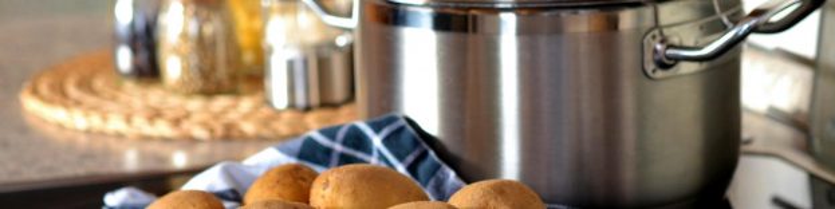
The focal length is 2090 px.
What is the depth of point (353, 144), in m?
1.394
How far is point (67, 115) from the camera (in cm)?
170.7
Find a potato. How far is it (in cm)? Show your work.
Position in the image: (283, 184)
Edges: (244, 196), (315, 177)
Apparent size = √((315 − 244)² + (196 − 177)²) = 73 px
Real size ≈ 4.5 cm
Distance from the camera = focal length × real size ÷ apparent size = 2090 × 4.5 ÷ 73 = 128.8 cm
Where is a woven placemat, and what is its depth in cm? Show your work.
Position in the image: (157, 107)
Edges: (23, 91), (353, 118)
Apparent size = √((353 − 23)² + (118 − 91)²) = 331 px
Real size ≈ 27.3 cm
Distance from the camera = focal length × real size ÷ apparent size = 2090 × 27.3 ÷ 331 = 172.4 cm
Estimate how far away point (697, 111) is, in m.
1.323
